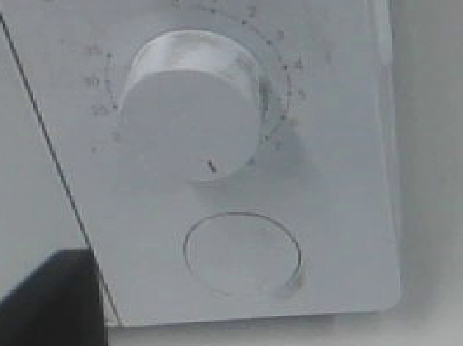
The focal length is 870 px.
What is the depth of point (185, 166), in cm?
22.0
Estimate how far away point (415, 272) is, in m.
0.307
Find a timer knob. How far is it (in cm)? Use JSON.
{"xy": [190, 103], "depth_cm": 21.0}
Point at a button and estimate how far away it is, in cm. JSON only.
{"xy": [244, 258], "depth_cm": 25.7}
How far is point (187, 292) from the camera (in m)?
0.266
